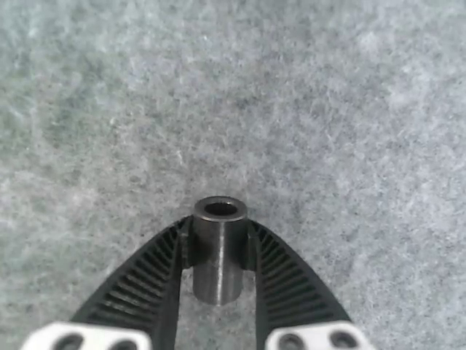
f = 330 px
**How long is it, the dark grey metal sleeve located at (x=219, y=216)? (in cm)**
approx. 3.9 cm

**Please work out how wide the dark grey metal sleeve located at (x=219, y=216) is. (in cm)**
approx. 1.6 cm

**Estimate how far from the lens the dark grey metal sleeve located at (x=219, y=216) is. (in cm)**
approx. 11.0 cm

